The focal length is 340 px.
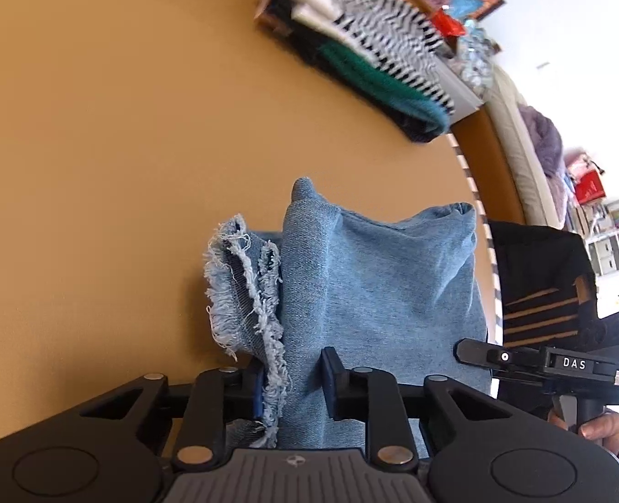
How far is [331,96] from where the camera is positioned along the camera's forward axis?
388 millimetres

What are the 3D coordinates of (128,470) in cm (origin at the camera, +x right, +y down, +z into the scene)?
(-3.4, 4.1, 4.9)

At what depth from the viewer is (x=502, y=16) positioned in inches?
45.73

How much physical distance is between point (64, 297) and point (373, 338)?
7.12 inches

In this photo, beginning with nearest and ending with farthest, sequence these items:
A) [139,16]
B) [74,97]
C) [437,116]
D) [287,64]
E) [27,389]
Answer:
[27,389]
[74,97]
[139,16]
[287,64]
[437,116]

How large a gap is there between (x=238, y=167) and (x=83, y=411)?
225 mm

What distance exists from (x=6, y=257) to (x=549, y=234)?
4.697 ft

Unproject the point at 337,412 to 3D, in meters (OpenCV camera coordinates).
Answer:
(0.009, 0.049, 0.095)

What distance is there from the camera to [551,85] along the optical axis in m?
1.55

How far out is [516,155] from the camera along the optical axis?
4.304 feet

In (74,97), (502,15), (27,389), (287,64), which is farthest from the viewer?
(502,15)

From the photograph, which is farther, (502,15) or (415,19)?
(502,15)

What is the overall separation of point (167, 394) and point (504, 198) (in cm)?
159.2

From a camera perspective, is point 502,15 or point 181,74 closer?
point 181,74

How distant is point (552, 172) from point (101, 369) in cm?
199.7

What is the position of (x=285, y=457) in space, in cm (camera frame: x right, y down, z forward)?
(-0.5, 4.1, 5.9)

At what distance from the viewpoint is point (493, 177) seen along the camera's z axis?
137.9 cm

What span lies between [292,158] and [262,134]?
0.04 meters

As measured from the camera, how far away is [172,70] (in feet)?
0.81

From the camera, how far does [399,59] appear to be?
43.4cm

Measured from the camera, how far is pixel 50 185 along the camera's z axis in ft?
0.54

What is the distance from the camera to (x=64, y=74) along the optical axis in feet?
0.60

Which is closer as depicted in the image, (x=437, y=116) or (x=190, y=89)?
(x=190, y=89)
